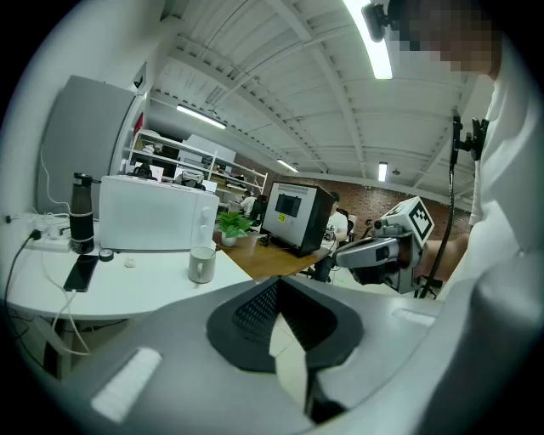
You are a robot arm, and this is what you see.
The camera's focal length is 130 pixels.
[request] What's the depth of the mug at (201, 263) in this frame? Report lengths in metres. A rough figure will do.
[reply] Around 0.33 m.
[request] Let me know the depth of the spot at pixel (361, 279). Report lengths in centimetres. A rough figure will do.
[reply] I'd estimate 20 cm.
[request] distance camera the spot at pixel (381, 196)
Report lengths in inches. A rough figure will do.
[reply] The depth is 141 in.
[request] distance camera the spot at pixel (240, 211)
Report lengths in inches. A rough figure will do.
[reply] Looks like 129 in.
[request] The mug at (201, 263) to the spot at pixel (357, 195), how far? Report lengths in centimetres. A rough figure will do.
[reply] Somewhere around 495 cm.
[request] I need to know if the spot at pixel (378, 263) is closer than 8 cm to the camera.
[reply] no
